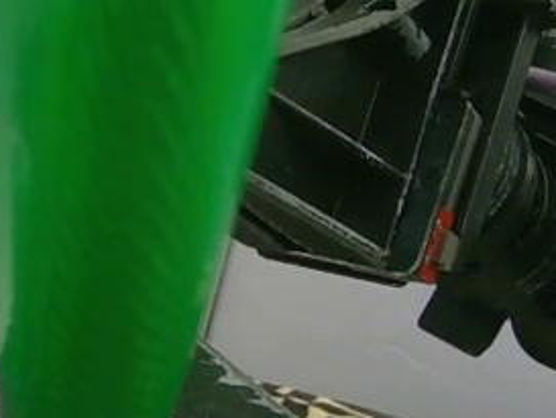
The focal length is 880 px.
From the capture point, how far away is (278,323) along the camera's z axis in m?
1.10

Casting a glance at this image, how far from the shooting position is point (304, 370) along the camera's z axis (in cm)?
108.0

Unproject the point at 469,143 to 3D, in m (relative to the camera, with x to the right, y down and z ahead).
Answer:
(0.049, -0.018, 0.248)

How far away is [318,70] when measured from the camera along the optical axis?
226mm

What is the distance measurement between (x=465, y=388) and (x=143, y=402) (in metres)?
0.94

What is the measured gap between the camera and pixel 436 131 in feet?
0.80

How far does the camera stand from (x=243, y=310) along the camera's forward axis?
1.13 meters

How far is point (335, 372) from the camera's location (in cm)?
105.8

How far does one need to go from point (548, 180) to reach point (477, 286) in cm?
4.4

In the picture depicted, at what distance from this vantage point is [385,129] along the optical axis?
0.792 feet

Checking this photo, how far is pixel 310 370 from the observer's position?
107.5 cm

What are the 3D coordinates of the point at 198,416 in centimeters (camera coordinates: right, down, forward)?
(-0.8, 2.0, 8.5)

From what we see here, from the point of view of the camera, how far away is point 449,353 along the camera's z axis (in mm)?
991

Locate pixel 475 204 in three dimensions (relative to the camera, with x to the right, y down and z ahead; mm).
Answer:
(50, -1, 248)
